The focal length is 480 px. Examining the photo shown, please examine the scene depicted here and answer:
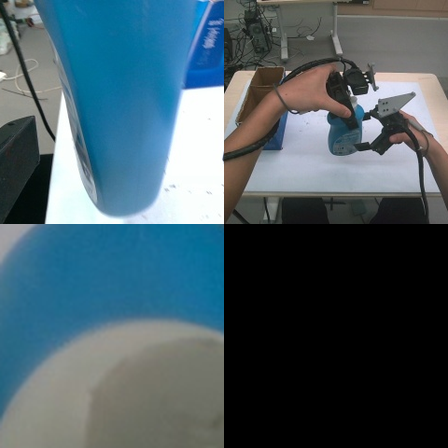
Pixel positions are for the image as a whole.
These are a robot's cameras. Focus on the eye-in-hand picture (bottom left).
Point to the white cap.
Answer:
[157, 446]

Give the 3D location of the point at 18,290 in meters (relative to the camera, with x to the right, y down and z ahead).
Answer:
(-0.016, -0.007, 0.077)

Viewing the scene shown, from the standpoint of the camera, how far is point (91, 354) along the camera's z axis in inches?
2.37

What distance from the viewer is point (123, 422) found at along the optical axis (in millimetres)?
57

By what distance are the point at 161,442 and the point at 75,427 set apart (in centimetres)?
1.0

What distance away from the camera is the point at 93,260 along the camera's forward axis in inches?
2.96

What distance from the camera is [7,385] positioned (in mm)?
72

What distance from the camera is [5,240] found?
0.343 metres

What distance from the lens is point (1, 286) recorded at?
0.263ft

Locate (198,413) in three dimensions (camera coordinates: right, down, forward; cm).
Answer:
(1.0, 0.9, 5.8)

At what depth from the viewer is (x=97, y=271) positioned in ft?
0.242

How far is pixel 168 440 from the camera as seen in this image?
0.190 feet

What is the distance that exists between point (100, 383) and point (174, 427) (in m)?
0.010
